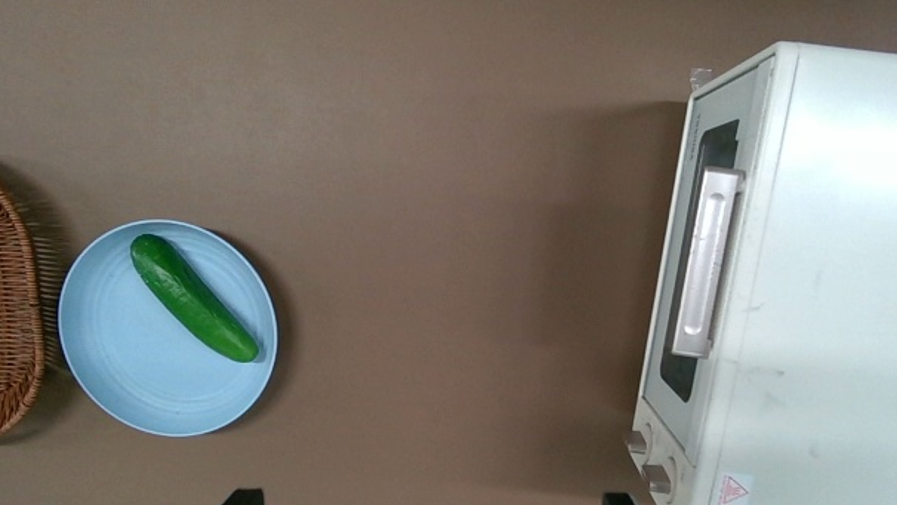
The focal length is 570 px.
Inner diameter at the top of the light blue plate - 8 in
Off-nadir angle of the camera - 6 deg
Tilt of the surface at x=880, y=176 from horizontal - 0 deg
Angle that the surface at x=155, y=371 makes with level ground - 1 deg
